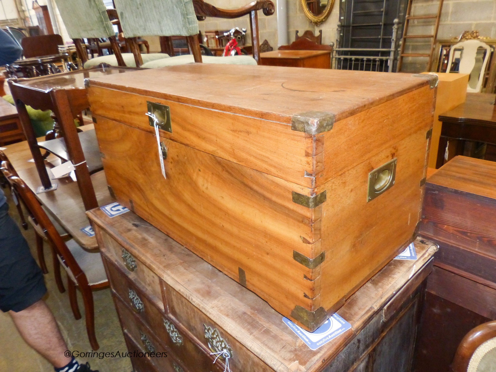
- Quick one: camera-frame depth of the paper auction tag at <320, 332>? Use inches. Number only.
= 45.0
